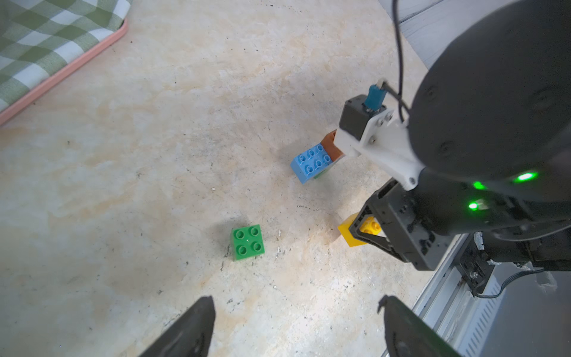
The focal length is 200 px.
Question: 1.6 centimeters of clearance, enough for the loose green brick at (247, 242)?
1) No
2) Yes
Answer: 1)

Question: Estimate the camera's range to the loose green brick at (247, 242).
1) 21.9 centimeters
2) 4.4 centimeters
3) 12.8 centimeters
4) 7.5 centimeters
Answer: 1)

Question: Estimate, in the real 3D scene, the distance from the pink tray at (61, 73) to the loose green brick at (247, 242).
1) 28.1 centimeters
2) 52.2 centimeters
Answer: 1)

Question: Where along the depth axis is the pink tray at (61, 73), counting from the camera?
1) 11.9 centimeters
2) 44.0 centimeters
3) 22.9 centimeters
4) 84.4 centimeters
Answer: 3)

